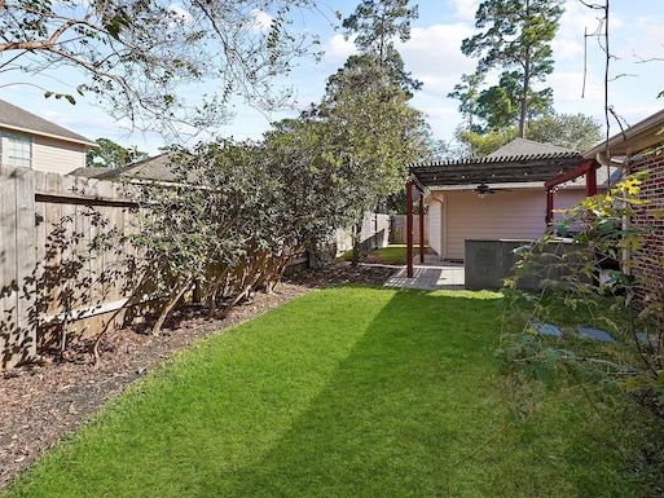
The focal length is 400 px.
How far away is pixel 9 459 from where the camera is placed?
2.55 meters

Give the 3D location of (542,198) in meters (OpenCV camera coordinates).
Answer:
(7.01, -1.72, 13.51)

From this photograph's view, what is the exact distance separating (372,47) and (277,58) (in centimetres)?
2100

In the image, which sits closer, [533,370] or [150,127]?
[533,370]

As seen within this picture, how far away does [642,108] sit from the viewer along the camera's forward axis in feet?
7.89

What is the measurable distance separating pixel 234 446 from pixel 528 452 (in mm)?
1972

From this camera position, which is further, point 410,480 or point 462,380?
point 462,380

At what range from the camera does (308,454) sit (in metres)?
2.72

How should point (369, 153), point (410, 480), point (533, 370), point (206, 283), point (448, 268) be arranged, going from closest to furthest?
point (533, 370)
point (410, 480)
point (206, 283)
point (369, 153)
point (448, 268)

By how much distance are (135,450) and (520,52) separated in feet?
78.1

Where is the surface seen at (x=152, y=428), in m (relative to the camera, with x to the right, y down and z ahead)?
(-1.35, 1.34, 3.01)

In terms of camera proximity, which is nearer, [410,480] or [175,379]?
[410,480]

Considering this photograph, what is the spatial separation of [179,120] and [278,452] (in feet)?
12.4

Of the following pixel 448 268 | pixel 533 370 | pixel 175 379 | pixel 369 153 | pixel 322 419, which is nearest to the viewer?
pixel 533 370

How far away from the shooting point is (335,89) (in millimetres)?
18592

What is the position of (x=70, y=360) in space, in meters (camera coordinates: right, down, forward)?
(-2.63, 1.11, 3.96)

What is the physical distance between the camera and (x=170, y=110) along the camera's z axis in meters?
4.55

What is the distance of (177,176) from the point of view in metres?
5.12

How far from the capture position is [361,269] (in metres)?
11.1

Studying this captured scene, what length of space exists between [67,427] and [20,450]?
33cm

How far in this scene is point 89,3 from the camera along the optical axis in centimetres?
381

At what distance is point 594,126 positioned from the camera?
31.0m

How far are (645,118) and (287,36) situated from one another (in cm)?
440
